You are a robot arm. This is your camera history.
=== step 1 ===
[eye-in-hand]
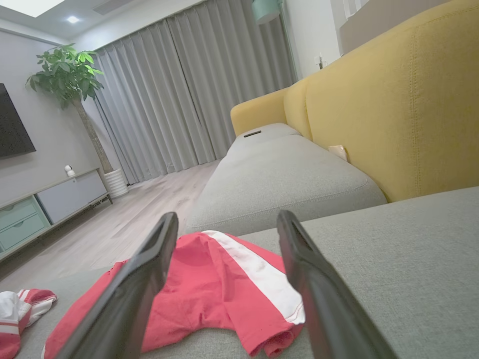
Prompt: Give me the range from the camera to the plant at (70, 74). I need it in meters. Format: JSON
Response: {"result_m": 2.87}

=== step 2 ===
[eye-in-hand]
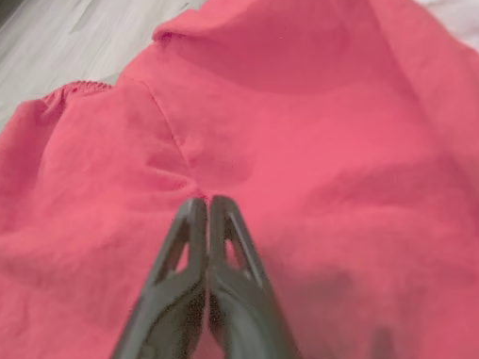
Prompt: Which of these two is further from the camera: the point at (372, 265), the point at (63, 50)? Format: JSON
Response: {"result": "point at (63, 50)"}

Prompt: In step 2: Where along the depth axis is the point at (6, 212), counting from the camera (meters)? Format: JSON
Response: {"result_m": 0.16}

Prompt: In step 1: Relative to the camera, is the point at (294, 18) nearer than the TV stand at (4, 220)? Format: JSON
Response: {"result": false}

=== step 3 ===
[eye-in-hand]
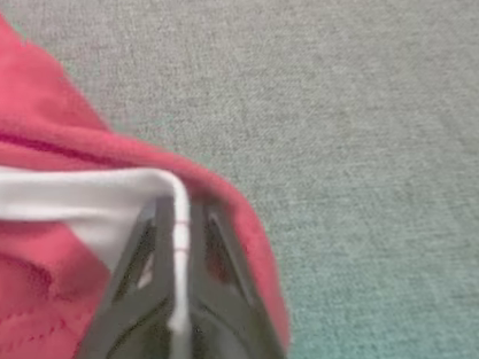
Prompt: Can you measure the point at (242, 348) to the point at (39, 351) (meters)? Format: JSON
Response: {"result_m": 0.05}

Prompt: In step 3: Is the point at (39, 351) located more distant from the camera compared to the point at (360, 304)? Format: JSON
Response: {"result": false}

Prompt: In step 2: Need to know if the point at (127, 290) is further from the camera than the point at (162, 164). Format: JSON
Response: {"result": false}

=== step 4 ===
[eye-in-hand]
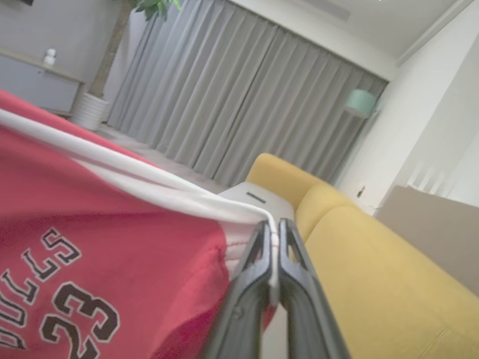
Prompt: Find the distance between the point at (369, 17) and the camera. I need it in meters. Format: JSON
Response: {"result_m": 2.86}

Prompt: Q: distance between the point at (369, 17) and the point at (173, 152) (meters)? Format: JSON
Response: {"result_m": 2.75}

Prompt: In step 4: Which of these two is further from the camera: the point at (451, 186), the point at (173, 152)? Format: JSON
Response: {"result": "point at (173, 152)"}

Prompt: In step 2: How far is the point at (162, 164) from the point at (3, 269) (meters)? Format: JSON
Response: {"result_m": 0.06}

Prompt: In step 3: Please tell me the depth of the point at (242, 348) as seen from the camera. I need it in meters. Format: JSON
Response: {"result_m": 0.07}

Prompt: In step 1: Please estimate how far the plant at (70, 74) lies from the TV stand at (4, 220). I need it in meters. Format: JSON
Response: {"result_m": 1.95}

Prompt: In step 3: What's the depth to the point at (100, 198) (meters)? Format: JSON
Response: {"result_m": 0.11}

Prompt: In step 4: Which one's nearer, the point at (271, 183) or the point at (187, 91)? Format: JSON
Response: {"result": "point at (271, 183)"}

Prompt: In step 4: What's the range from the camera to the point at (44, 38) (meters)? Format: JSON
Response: {"result_m": 2.71}

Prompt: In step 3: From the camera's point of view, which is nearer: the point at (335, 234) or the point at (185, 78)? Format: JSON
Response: {"result": "point at (335, 234)"}

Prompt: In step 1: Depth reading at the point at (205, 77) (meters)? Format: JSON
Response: {"result_m": 3.62}

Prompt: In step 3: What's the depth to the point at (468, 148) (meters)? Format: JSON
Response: {"result_m": 0.16}

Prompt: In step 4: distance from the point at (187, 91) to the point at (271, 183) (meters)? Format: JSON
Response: {"result_m": 1.80}

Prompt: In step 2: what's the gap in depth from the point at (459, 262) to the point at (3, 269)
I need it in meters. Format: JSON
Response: {"result_m": 0.03}

